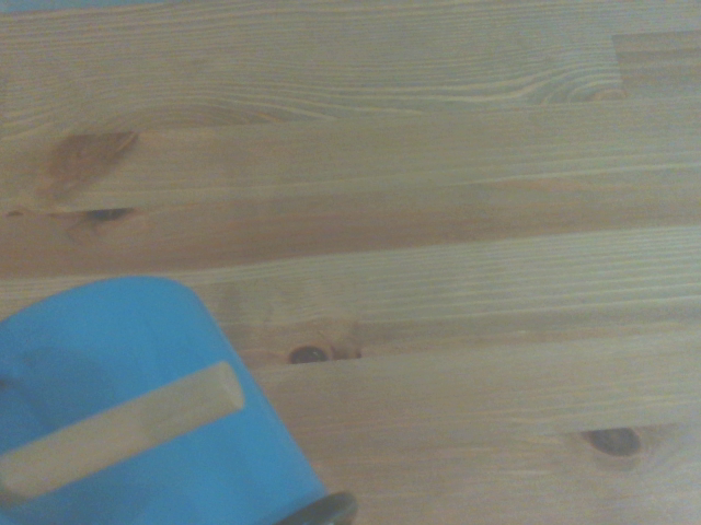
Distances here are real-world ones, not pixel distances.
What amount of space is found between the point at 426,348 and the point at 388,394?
0.031m

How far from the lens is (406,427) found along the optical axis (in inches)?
12.93

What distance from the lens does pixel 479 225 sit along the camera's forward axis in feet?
1.185

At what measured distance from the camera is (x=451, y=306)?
0.348 m

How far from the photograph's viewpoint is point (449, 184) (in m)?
0.368

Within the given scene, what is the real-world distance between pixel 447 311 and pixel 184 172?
16.3 centimetres

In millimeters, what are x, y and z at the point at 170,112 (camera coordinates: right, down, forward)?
(-102, -86, 380)

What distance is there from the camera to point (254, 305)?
0.346m

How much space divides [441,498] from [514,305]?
0.341 feet

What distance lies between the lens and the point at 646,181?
0.371 metres

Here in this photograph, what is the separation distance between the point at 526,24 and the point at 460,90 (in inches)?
2.39

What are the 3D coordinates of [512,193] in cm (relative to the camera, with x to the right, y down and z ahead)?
(8.9, -3.9, 36.7)

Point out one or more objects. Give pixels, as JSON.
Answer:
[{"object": "wooden peg", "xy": [121, 427]}]

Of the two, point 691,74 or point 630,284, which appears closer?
point 630,284

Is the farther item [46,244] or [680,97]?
[680,97]

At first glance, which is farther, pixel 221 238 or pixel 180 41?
pixel 180 41

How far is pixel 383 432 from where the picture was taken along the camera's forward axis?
0.328 meters

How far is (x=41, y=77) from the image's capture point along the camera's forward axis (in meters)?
0.386
